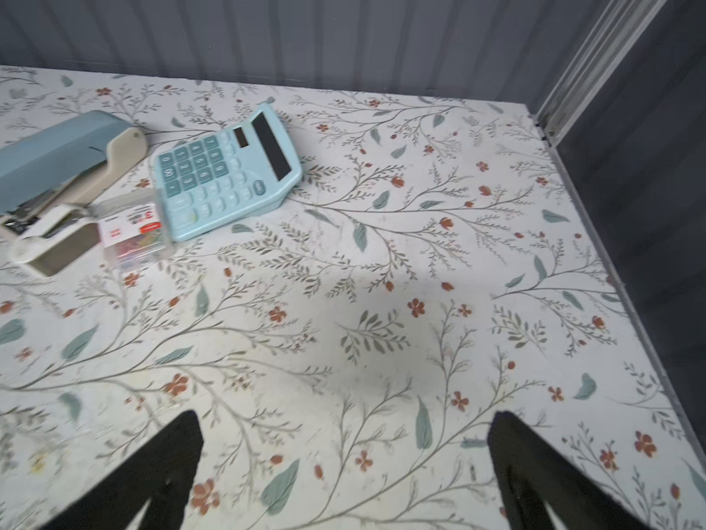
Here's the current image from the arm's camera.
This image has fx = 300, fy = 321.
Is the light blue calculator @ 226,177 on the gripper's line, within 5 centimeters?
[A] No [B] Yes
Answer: A
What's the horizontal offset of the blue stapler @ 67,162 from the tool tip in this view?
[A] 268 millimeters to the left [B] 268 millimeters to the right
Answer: A
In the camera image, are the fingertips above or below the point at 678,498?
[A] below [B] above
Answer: B
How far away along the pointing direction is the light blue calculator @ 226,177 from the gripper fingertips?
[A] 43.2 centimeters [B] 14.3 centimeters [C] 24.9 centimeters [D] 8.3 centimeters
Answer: C
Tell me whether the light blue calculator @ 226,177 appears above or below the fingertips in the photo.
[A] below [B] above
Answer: B
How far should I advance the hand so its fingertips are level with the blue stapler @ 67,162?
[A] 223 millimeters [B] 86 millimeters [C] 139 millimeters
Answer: A
